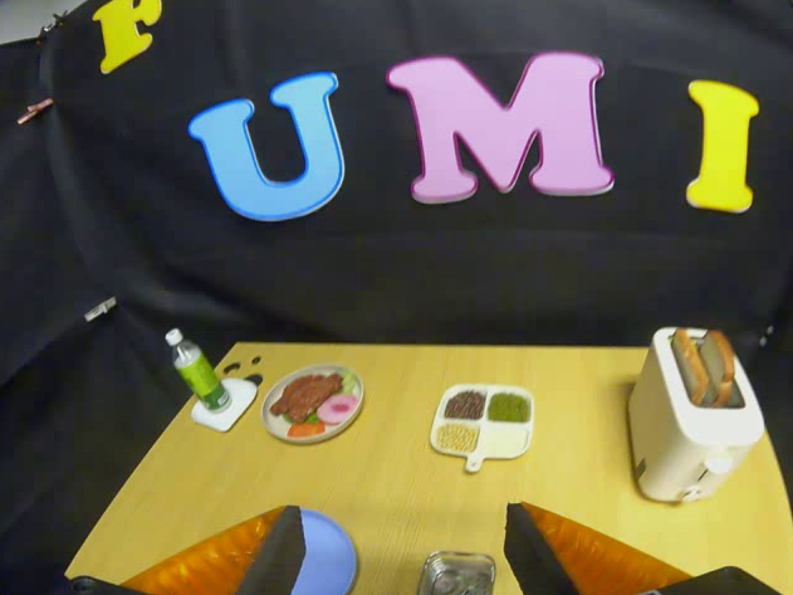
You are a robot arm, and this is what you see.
Operator: If a divider were set up midway between the green bottle near column 191, row 364 and the white toaster, which compartment would the white toaster end up in, from the camera's view: left or right?
Robot: Right
Operator: If I tell you to grab whichever is farther right in the image, which do you take, the white toaster or the green bottle near column 191, row 364?
Robot: The white toaster
Operator: Suppose a laser rangefinder on the camera measures both. Which reflection returns later, the green bottle near column 191, row 364 or the white toaster?
Robot: The green bottle
Operator: Advising a photographer using on-camera flash on two matching objects: which risks being underexposed, the green bottle near column 191, row 364 or the white toaster?
Robot: The green bottle
